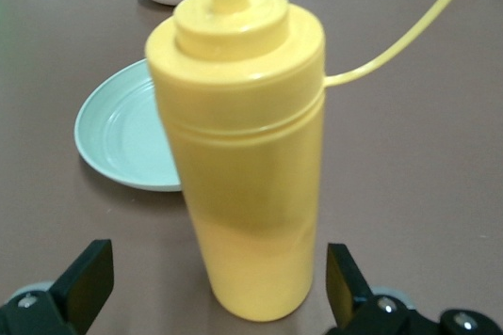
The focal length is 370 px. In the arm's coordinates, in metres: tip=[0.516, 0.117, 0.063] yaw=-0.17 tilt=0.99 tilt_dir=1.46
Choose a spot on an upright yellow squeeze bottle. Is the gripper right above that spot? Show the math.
Upright yellow squeeze bottle: at (240, 147)
Where the gripper would land: (223, 251)
Error right in the image ≈ 0.015 m
Error up in the image ≈ -0.006 m (as if seen from straight overhead; perspective puts the point's pixel above the landing spot)
Image right, in the arm's axes = (cos(yaw), sin(yaw)) = (cos(-0.17), sin(-0.17)) = (0.986, -0.169)
Image up, in the arm's axes = (-sin(yaw), cos(yaw)) = (0.169, 0.986)
Move = error right · image right + error up · image up = 0.015 · (0.986, -0.169) + (-0.006) · (0.169, 0.986) = (0.014, -0.008) m
Target = tip + move = (0.516, 0.117) + (0.014, -0.008) = (0.530, 0.109) m
Length of the move = √(0.014² + (-0.008)²) = 0.016 m
Lined up (within 0.02 m)? 0.016 < 0.02, so yes
